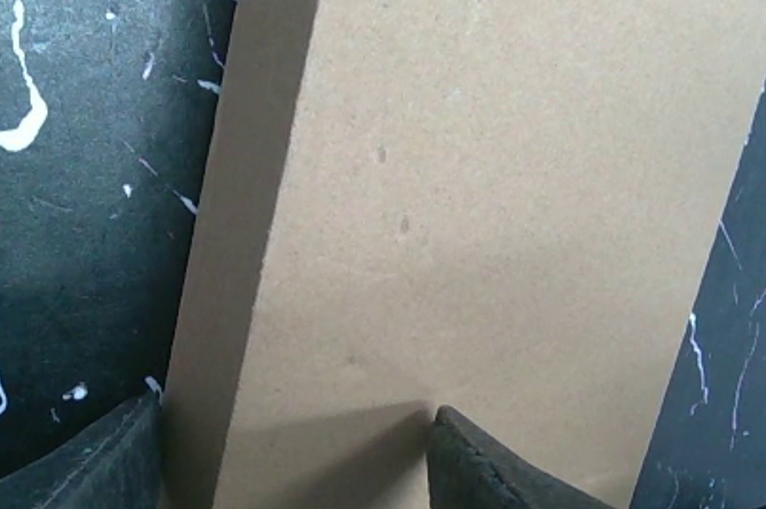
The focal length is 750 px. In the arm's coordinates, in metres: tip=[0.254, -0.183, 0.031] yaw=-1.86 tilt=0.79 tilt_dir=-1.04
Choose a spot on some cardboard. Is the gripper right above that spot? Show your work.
Cardboard: at (485, 118)
Where the gripper would land: (290, 422)
Error right in the picture ≈ 0.033 m
Error up in the picture ≈ 0.059 m
Picture right, in the arm's axes = (cos(yaw), sin(yaw)) = (cos(-1.86), sin(-1.86)) = (-0.285, -0.958)
Picture up, in the arm's axes = (-sin(yaw), cos(yaw)) = (0.958, -0.285)
Move = error right × picture right + error up × picture up = 0.033 × (-0.285, -0.958) + 0.059 × (0.958, -0.285) = (0.047, -0.048) m
New position = tip + move = (0.254, -0.183) + (0.047, -0.048) = (0.301, -0.231) m
Distance to move = √(0.047² + (-0.048)²) = 0.067 m
Lined up (within 0.02 m)? 0.067 ≥ 0.02, so no
